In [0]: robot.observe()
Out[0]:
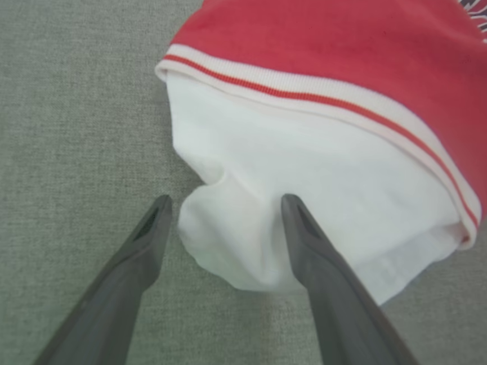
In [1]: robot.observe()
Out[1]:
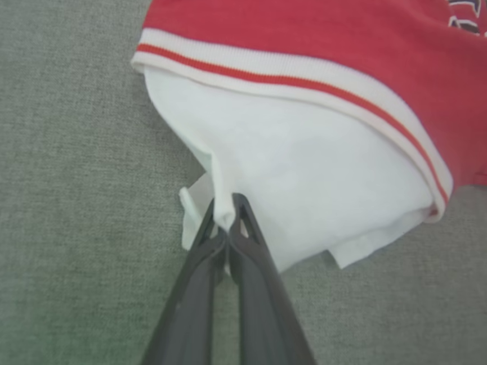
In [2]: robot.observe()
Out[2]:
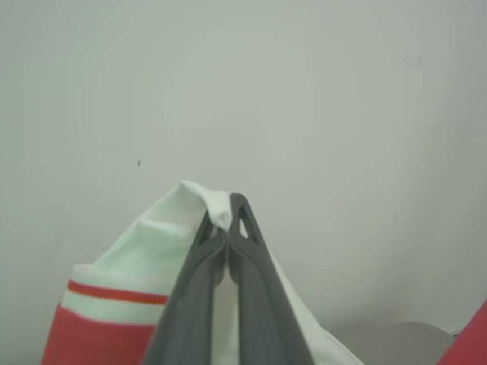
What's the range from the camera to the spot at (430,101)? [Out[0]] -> Maybe 121 mm.
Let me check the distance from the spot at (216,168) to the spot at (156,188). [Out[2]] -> Around 92 mm, point to point.
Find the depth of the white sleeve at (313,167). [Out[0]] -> It's 111 mm away.
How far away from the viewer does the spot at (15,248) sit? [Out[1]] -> 89 mm, roughly.
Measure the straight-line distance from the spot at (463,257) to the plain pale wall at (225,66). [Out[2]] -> I get 906 mm.
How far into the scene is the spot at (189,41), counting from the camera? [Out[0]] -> Roughly 114 mm.
